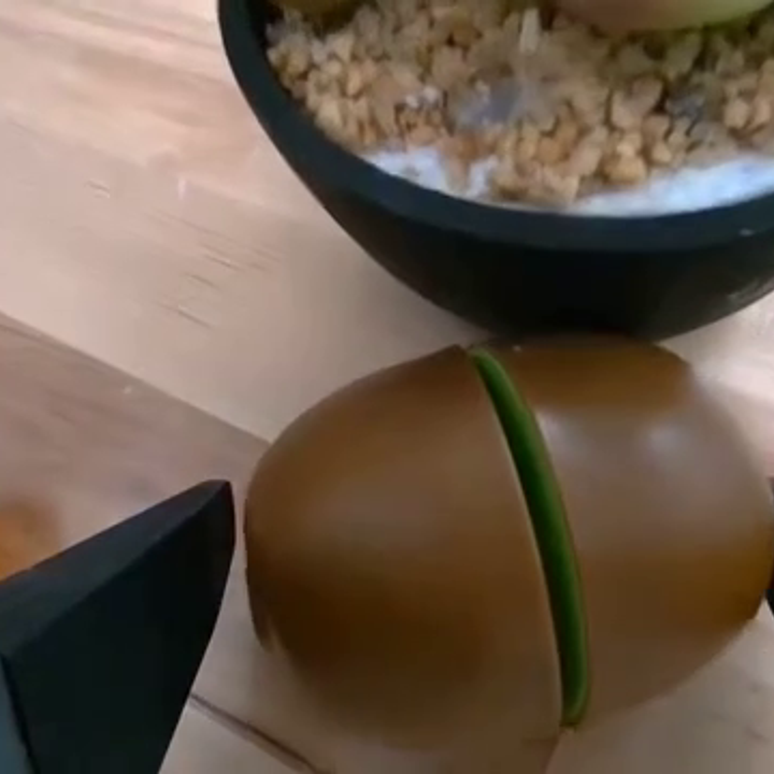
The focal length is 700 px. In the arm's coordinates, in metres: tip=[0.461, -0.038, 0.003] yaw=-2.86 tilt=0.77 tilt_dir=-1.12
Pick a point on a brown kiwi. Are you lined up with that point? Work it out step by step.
Brown kiwi: at (510, 547)
Where the gripper would land if lowered straight down: (501, 507)
Offset right in the image ~ 0.004 m
Offset up in the image ~ -0.013 m
Image right, in the arm's axes = (cos(yaw), sin(yaw)) = (cos(-2.86), sin(-2.86)) = (-0.961, -0.278)
Image up, in the arm's axes = (-sin(yaw), cos(yaw)) = (0.278, -0.961)
Move = offset right * image right + offset up * image up = 0.004 * (-0.961, -0.278) + (-0.013) * (0.278, -0.961) = (-0.007, 0.011) m
Target = tip + move = (0.461, -0.038) + (-0.007, 0.011) = (0.454, -0.027) m
Length of the move = sqrt((-0.007)**2 + 0.011**2) = 0.013 m
Lined up (within 0.02 m)? 0.013 < 0.02, so yes
